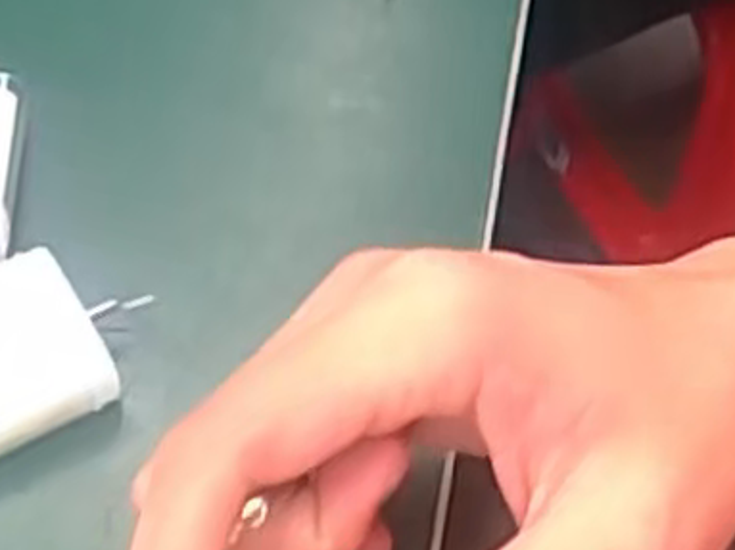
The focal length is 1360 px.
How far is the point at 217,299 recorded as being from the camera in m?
0.347

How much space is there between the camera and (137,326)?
33.3 centimetres

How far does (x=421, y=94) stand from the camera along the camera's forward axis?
39.0 centimetres

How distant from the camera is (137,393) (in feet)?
1.073

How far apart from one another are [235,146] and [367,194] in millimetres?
39

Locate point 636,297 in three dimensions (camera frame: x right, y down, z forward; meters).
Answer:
(0.052, 0.004, 0.259)

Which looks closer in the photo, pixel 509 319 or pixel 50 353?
pixel 509 319

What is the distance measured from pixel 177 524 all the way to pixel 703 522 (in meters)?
0.091

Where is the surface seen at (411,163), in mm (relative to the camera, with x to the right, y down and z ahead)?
(12, -31, 375)

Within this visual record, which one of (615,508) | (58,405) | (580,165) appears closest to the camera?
(615,508)

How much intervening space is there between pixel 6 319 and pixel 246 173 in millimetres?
78

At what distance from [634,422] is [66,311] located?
0.146 metres

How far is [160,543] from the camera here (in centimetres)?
22.2

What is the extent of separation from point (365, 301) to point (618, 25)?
0.654 meters

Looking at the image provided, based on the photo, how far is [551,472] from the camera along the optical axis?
24.0 cm

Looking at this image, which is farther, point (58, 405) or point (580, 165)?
point (580, 165)

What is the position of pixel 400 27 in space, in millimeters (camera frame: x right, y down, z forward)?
(10, -74, 406)

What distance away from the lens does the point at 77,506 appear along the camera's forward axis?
0.313 metres

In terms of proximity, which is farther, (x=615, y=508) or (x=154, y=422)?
(x=154, y=422)

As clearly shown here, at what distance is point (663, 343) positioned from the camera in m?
0.251

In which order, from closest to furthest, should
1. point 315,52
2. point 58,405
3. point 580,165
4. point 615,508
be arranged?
point 615,508 < point 58,405 < point 315,52 < point 580,165

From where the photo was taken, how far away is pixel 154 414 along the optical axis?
32.6 centimetres
